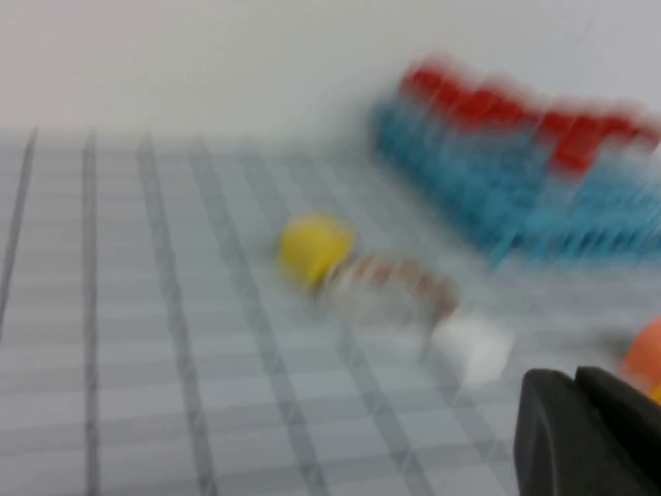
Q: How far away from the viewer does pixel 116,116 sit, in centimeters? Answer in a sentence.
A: Pixel 116,116 lies at roughly 58.7 cm from the camera.
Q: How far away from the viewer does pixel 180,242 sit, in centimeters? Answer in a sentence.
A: Pixel 180,242 lies at roughly 46.3 cm from the camera.
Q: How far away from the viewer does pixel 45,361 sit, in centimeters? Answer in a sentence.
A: Pixel 45,361 lies at roughly 33.7 cm from the camera.
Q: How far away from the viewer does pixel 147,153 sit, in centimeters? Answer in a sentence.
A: Pixel 147,153 lies at roughly 59.5 cm from the camera.
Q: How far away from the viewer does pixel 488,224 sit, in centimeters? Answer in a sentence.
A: Pixel 488,224 lies at roughly 48.8 cm from the camera.
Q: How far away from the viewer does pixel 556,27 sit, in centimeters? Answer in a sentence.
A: Pixel 556,27 lies at roughly 67.0 cm from the camera.
